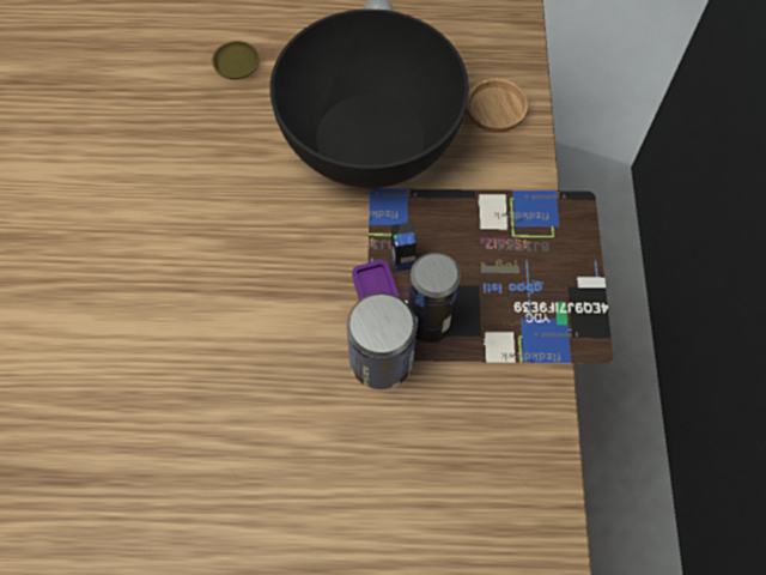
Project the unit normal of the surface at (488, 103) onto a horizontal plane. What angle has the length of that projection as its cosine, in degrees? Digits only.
90
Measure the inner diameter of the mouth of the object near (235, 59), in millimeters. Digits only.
59
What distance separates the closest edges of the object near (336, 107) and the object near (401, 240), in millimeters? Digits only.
54
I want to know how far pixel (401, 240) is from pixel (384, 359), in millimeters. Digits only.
164
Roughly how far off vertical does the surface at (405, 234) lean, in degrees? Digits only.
90
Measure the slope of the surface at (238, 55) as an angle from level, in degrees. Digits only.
1
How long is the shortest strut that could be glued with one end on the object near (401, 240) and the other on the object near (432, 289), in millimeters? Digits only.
48
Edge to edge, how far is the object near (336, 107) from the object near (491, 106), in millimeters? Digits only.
46
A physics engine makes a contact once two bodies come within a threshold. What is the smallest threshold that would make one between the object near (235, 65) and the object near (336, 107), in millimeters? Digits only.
97
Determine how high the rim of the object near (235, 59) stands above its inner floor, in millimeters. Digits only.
9
